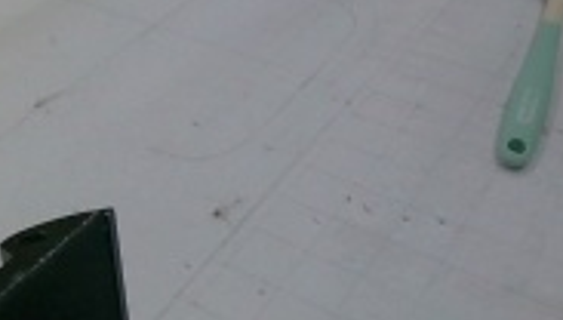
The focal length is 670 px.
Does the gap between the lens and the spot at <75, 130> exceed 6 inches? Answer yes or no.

Yes.

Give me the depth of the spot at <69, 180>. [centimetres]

I'd estimate 29.6 centimetres.

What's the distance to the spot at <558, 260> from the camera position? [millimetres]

Approximately 237 millimetres.

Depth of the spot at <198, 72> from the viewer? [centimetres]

34.4 centimetres, roughly.

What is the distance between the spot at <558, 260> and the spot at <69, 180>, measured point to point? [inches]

About 7.9 inches.

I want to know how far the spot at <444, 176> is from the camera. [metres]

I'd say 0.274 metres.

